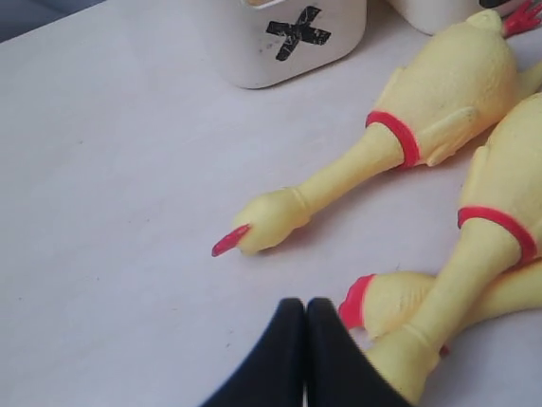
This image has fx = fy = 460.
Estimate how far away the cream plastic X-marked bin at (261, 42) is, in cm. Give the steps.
Real size ≈ 14.5 cm
Opposite edges: (206, 44), (357, 44)
Size in the image = 357 - 206 = 151 px
Depth = focal length * real size / size in the image = 460 * 14.5 / 151 = 44.2 cm
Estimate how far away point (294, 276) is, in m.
0.36
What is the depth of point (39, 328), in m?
0.36
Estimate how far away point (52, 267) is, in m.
0.39
